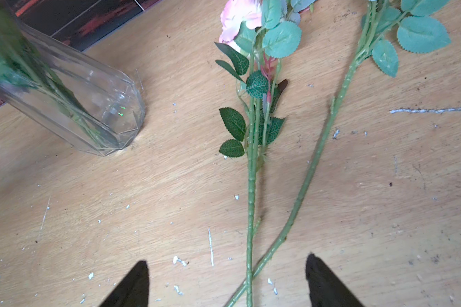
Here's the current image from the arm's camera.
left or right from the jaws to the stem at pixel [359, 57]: right
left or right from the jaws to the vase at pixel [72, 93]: left
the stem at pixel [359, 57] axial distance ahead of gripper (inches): 6.3
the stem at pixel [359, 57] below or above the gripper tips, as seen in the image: above
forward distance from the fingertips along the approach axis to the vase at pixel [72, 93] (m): 0.190
